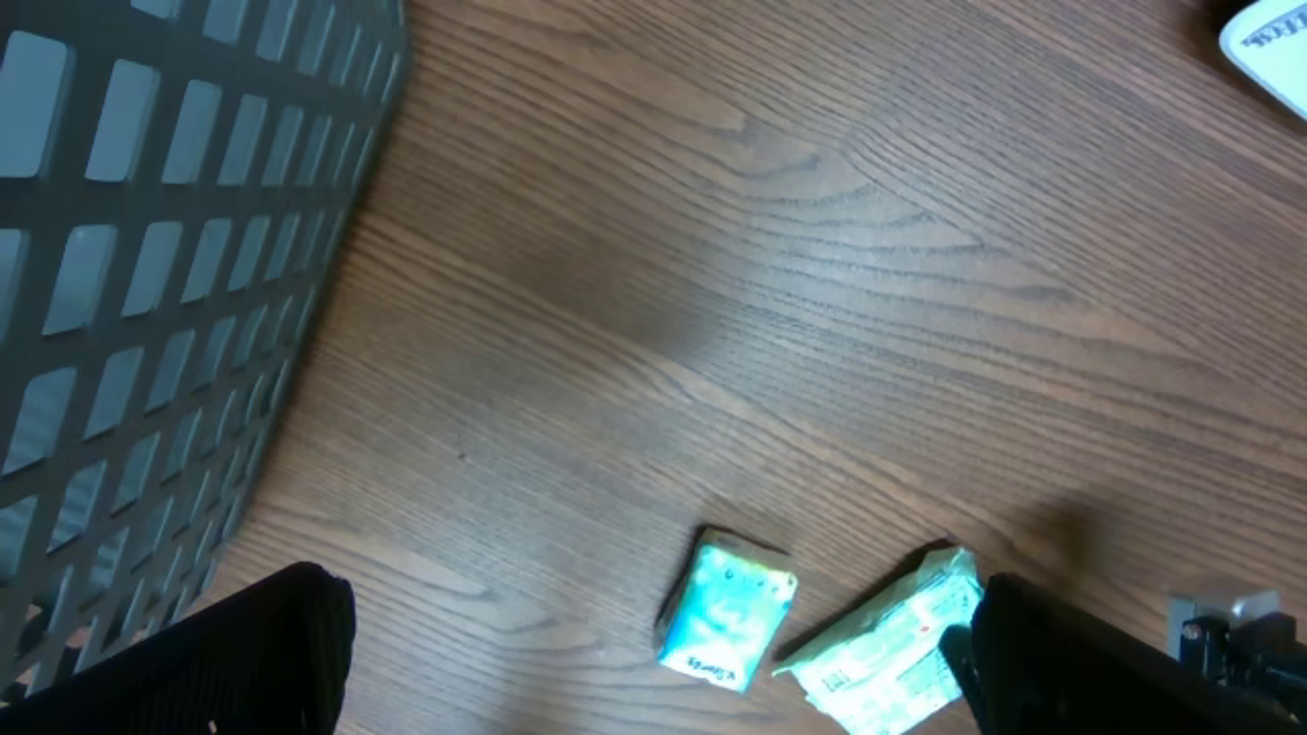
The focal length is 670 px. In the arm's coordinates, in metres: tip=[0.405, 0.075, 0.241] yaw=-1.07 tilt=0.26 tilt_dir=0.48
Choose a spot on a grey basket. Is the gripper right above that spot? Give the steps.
Grey basket: pixel (197, 109)
Spot straight below the gripper: (653, 340)
Error right in the picture ≈ -0.111 m
Error up in the picture ≈ 0.080 m
Picture right, in the arm's axes = (cos(yaw), sin(yaw)) = (cos(-1.07), sin(-1.07)) = (0.480, -0.877)
Picture up, in the arm's axes = (-sin(yaw), cos(yaw)) = (0.877, 0.480)
Move = error right · picture right + error up · picture up = -0.111 · (0.480, -0.877) + 0.080 · (0.877, 0.480) = (0.017, 0.136) m
Target = tip + move = (0.405, 0.075) + (0.017, 0.136) = (0.422, 0.211) m
Distance to move = √(0.017² + 0.136²) = 0.137 m
Lined up (within 0.02 m)? 0.137 ≥ 0.02, so no
